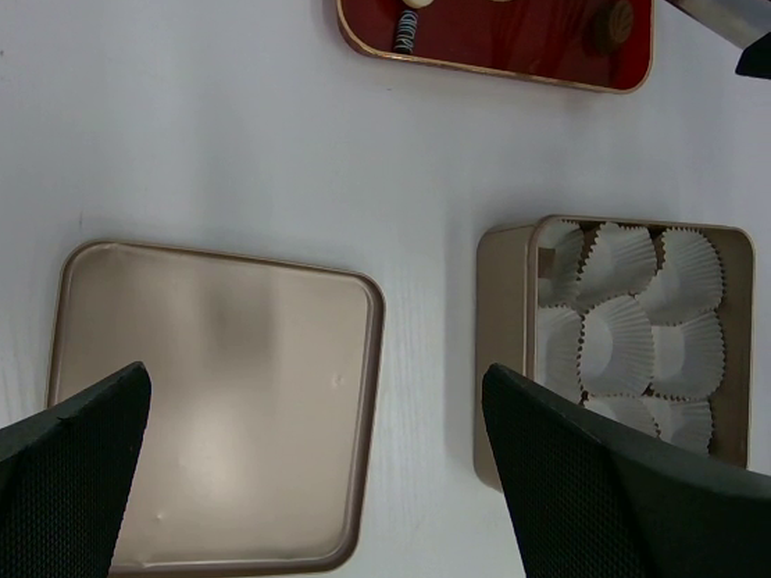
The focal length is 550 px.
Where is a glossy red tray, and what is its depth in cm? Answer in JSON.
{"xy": [535, 35], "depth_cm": 37.7}
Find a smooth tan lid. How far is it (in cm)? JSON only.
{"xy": [257, 350], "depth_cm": 32.5}
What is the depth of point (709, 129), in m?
0.43
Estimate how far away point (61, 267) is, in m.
0.29
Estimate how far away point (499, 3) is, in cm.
36.8
